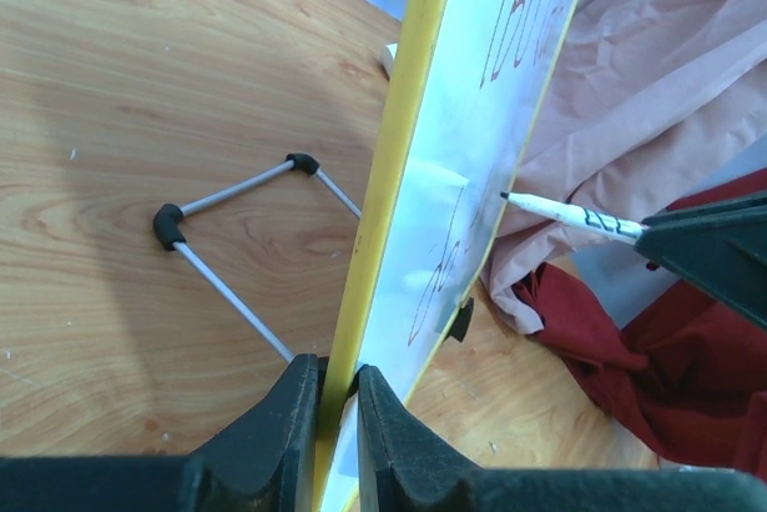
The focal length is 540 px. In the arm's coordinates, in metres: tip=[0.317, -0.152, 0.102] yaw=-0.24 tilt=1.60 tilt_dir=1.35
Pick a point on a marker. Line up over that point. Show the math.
Marker: at (622, 230)
Spot straight below the gripper: (337, 372)
Offset right in the image ≈ 0.129 m
Offset up in the image ≈ 0.112 m
Image right, in the arm's axes = (cos(yaw), sin(yaw)) = (cos(-0.24), sin(-0.24)) = (0.971, -0.238)
Image up, in the arm's axes = (-sin(yaw), cos(yaw)) = (0.238, 0.971)
Move = offset right × image right + offset up × image up = 0.129 × (0.971, -0.238) + 0.112 × (0.238, 0.971) = (0.152, 0.078) m
New position = tip + move = (0.317, -0.152) + (0.152, 0.078) = (0.469, -0.074) m
Length of the move = √(0.152² + 0.078²) = 0.171 m
Lined up before the move (within 0.02 m)? 0.171 ≥ 0.02, so no
